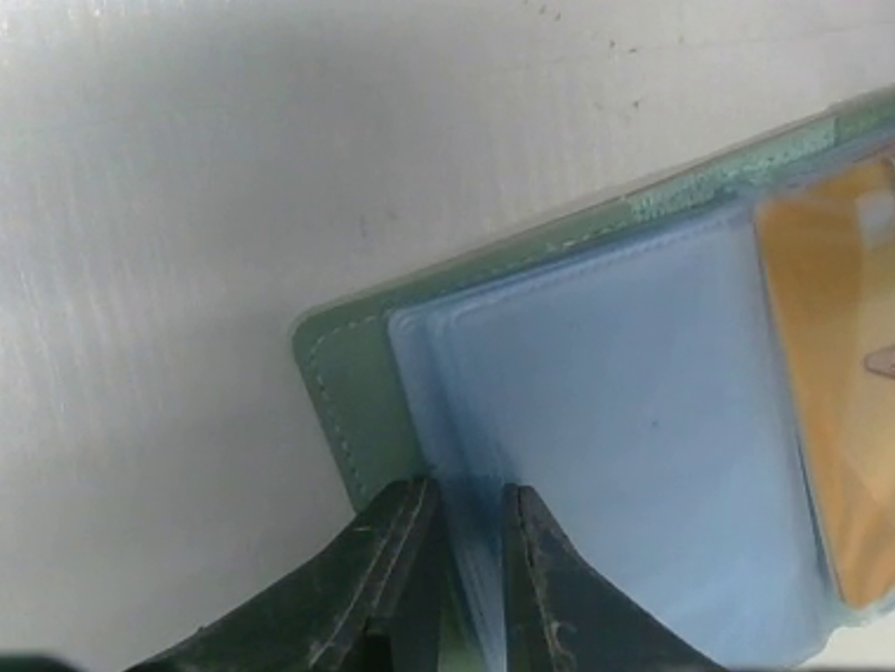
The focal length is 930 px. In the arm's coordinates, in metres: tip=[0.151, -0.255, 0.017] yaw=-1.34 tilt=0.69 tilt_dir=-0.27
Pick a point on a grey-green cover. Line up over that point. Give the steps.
Grey-green cover: pixel (340, 347)
Where the gripper would land: (439, 481)
Offset right in the picture: about -0.015 m
Offset up in the picture: about 0.024 m
Picture right, in the arm's axes = (cos(yaw), sin(yaw)) = (cos(-1.34), sin(-1.34)) = (0.229, -0.973)
Picture up, in the arm's axes = (-sin(yaw), cos(yaw)) = (0.973, 0.229)
Move = offset right * picture right + offset up * picture up = -0.015 * (0.229, -0.973) + 0.024 * (0.973, 0.229) = (0.020, 0.020) m
New position = tip + move = (0.151, -0.255) + (0.020, 0.020) = (0.171, -0.235) m
Distance to move = sqrt(0.020^2 + 0.020^2) = 0.028 m
Lined up to begin with (within 0.02 m)? 0.028 >= 0.02, so no
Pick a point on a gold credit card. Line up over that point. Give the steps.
Gold credit card: pixel (865, 319)
Where the gripper would land: (439, 481)
Offset right in the picture: about 0.084 m
Offset up in the picture: about 0.022 m
Picture right, in the arm's axes = (cos(yaw), sin(yaw)) = (cos(-1.34), sin(-1.34)) = (0.229, -0.973)
Picture up, in the arm's axes = (-sin(yaw), cos(yaw)) = (0.973, 0.229)
Move = offset right * picture right + offset up * picture up = 0.084 * (0.229, -0.973) + 0.022 * (0.973, 0.229) = (0.041, -0.077) m
New position = tip + move = (0.151, -0.255) + (0.041, -0.077) = (0.192, -0.332) m
Distance to move = sqrt(0.041^2 + (-0.077)^2) = 0.087 m
Lined up to begin with (within 0.02 m)? 0.087 >= 0.02, so no
